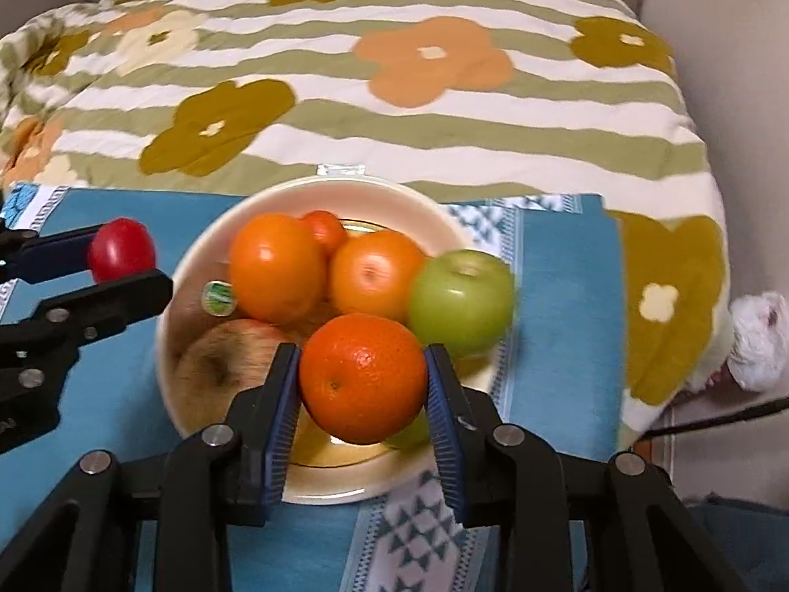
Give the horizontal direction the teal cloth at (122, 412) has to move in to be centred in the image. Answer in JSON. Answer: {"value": "right"}
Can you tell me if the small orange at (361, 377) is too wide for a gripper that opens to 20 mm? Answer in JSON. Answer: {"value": true}
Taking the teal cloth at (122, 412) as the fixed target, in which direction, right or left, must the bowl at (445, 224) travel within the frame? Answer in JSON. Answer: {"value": "left"}
